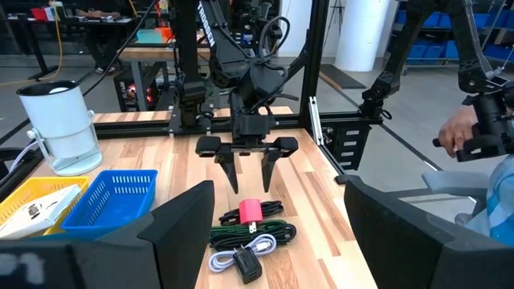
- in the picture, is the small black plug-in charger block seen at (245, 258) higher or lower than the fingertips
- lower
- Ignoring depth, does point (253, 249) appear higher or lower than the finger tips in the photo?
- lower
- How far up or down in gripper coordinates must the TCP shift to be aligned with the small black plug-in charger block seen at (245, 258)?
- 23.7 cm down
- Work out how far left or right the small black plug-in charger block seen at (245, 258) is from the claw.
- 3.1 cm left
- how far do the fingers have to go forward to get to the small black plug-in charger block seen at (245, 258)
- about 21.6 cm
